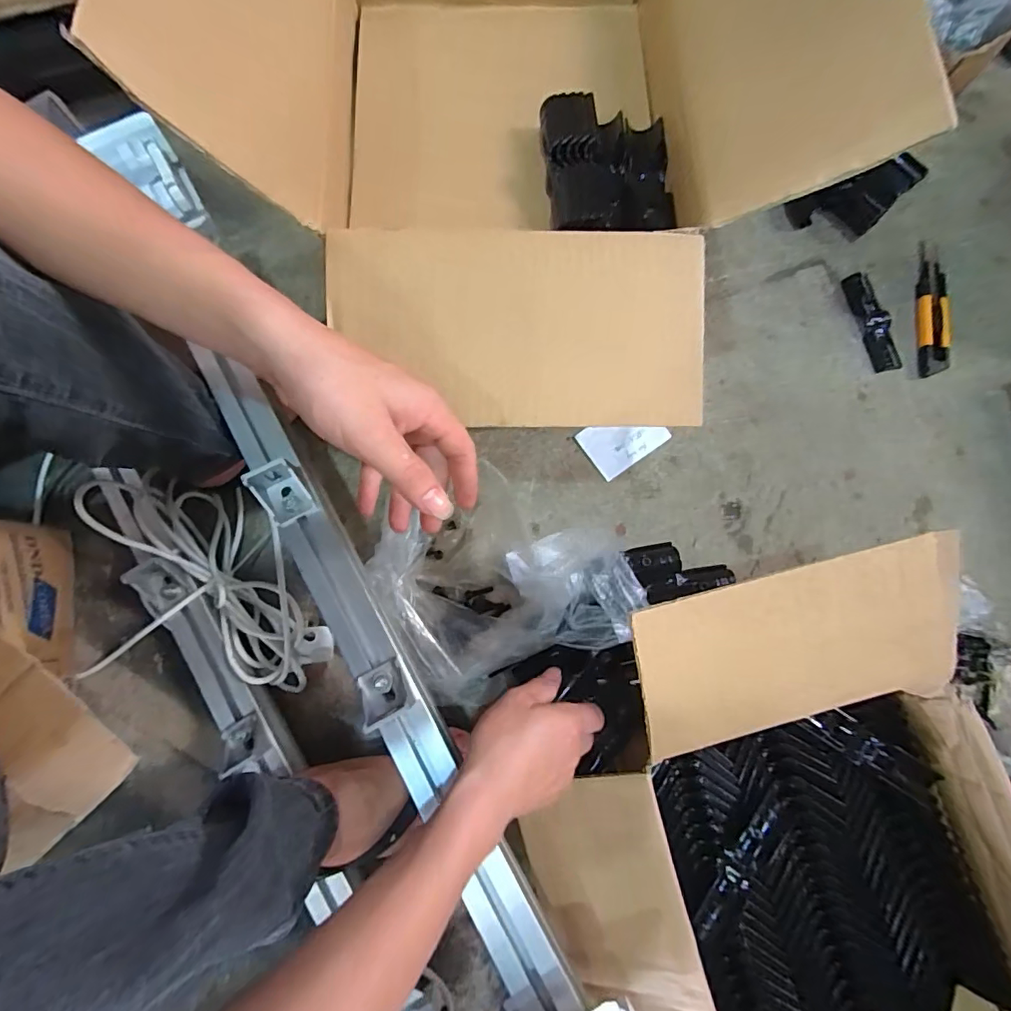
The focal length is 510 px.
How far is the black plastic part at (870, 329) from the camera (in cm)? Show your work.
Opposite edges: (853, 273), (893, 370)
Actual size parallel to the image plane ≈ 13.0 cm
Size in pixels = sqrt((893 - 853)^2 + (370 - 273)^2) = 105 px
Distance = focal length * actual size / size in pixels = 510 * 13.0 / 105 = 63.1 cm
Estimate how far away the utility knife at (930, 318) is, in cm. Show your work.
Opposite edges: (924, 242), (931, 376)
Actual size parallel to the image plane ≈ 16.6 cm
Size in pixels = sqrt((931 - 924)^2 + (376 - 242)^2) = 134 px
Distance = focal length * actual size / size in pixels = 510 * 16.6 / 134 = 63.2 cm
